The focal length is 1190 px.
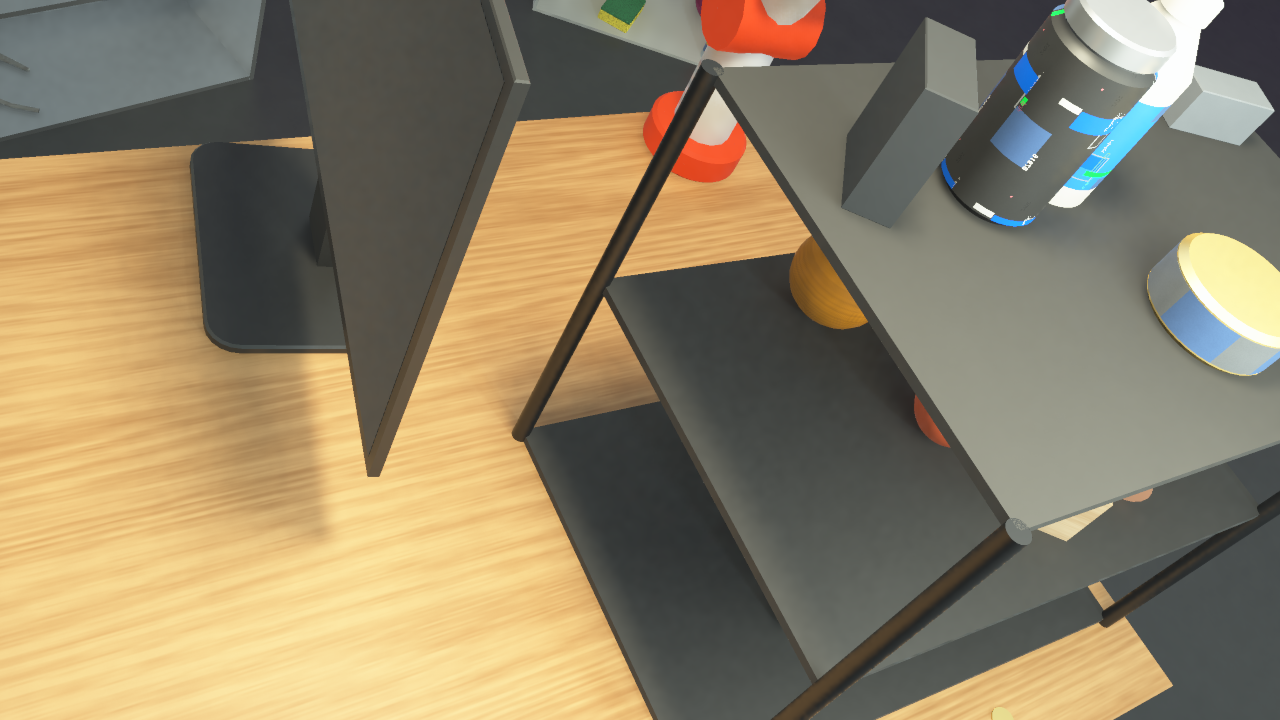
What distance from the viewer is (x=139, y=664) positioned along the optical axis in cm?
74.2

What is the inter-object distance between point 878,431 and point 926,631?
0.489 feet

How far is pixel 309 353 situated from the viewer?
3.035 ft

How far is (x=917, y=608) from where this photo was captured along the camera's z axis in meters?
0.59

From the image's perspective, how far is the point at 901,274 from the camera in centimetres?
62.5

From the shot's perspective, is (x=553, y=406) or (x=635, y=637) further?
(x=553, y=406)

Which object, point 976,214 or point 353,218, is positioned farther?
point 353,218

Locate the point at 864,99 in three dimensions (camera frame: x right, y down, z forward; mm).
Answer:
(135, -157, 714)

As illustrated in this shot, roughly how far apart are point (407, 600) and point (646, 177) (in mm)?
342

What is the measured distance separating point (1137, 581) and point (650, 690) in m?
1.53

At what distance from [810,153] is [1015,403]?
0.18m

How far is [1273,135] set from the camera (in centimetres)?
340.4

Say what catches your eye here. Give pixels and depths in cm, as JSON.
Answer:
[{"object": "jar", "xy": [1057, 106], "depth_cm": 61.8}, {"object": "box", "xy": [1219, 107], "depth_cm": 82.7}]

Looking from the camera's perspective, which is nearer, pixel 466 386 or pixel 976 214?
pixel 976 214

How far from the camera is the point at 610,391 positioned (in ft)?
3.34

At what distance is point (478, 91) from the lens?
571 millimetres

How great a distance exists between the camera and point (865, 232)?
63.5 centimetres

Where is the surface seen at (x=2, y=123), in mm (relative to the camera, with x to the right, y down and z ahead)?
(-959, -356, 1784)
